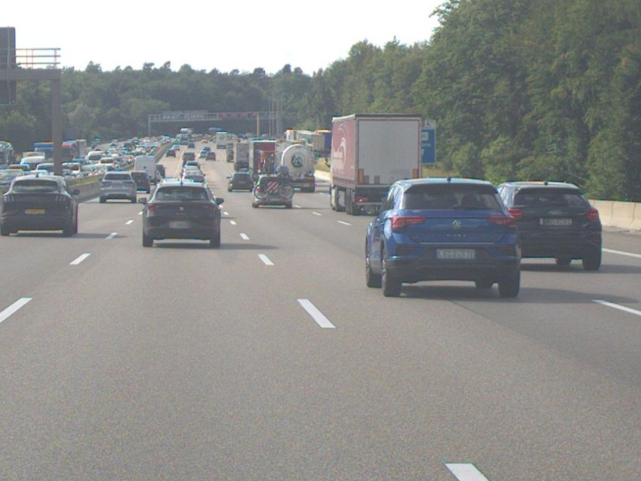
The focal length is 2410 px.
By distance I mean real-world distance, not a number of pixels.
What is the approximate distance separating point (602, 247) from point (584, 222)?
0.50 metres

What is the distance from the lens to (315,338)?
23225 millimetres

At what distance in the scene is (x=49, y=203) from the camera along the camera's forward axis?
60.3m

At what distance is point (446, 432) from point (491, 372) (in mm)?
4518

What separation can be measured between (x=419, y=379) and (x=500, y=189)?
39.0 ft

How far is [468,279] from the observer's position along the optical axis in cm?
2972

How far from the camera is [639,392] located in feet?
57.8

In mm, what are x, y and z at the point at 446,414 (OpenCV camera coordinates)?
(830, 1136, 15866)

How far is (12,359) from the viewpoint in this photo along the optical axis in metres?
20.2

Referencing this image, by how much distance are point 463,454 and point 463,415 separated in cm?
218

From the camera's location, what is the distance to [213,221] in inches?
2020

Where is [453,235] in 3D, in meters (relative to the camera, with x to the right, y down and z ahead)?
(1.63, -0.06, 29.65)

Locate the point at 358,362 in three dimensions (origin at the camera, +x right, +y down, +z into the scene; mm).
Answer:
(316, 1013, 20152)

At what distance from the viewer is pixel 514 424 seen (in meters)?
15.1

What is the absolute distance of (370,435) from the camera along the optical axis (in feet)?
47.6

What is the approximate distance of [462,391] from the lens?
17.5 m

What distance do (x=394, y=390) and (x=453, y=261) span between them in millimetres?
12227

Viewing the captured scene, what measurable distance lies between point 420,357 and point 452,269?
358 inches
